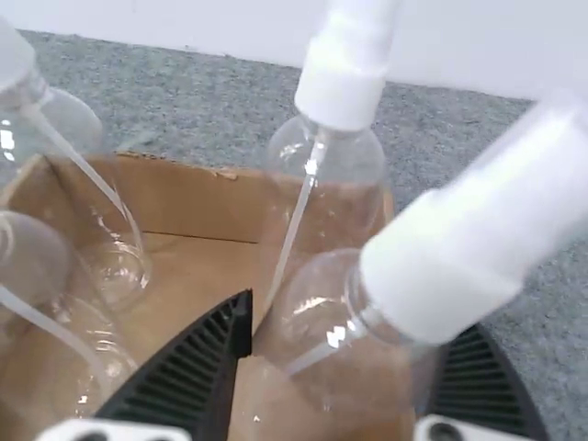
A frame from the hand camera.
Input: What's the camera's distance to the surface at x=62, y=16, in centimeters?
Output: 39.6 cm
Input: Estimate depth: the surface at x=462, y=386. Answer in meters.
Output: 0.084 m
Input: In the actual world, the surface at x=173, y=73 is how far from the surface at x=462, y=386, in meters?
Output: 0.372 m
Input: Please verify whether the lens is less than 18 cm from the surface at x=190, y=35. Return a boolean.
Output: false
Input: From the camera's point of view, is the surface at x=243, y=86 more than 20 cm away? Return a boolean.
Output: true
